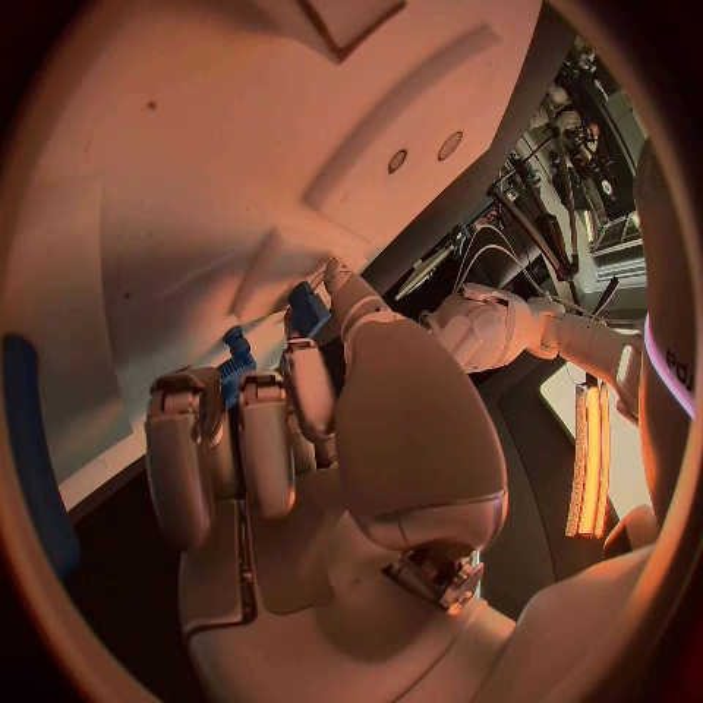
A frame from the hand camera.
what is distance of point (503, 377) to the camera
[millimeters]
2355
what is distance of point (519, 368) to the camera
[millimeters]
2163
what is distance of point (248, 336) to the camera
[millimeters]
147
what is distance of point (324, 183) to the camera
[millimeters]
72
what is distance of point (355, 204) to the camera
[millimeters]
92
